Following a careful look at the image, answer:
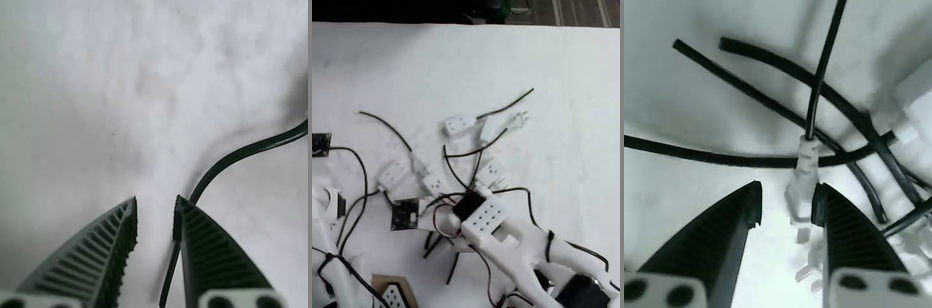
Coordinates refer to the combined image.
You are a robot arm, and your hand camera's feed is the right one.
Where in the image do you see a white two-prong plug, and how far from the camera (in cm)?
[802,192], 12.3 cm

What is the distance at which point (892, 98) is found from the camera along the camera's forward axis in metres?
0.121

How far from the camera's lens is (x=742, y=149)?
0.133 metres

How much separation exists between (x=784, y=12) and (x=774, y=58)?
0.053 feet

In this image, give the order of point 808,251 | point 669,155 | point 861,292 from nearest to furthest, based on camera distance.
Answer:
point 861,292 < point 669,155 < point 808,251

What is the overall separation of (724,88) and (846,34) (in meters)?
0.053

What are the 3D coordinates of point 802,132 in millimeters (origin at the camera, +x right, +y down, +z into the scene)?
(11, -10, 128)

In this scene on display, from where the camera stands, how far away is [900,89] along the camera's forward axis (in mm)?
116

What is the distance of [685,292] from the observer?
0.071 m

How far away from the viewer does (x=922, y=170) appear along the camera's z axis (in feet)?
0.448

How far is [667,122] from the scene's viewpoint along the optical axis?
0.416 ft

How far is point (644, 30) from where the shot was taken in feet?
0.363

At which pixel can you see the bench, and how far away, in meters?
(645,77), 0.118 meters

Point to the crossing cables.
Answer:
(761, 97)

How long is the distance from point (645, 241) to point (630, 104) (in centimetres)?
7.6

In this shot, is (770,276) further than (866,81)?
Yes

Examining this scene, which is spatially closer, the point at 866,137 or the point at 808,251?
the point at 866,137

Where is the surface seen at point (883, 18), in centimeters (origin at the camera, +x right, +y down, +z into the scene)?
(3.9, -5.1, 10.8)

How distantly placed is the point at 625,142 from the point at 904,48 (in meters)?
0.120

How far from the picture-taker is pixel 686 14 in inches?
4.26
